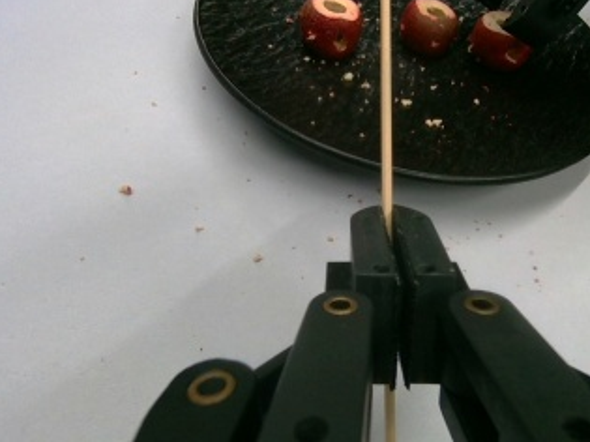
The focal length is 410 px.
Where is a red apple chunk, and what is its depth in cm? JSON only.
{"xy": [328, 17], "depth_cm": 18.1}
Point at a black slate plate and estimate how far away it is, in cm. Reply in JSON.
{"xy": [527, 118], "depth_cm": 18.5}
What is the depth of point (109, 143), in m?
0.161
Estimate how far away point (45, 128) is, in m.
0.161
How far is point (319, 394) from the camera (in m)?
0.051
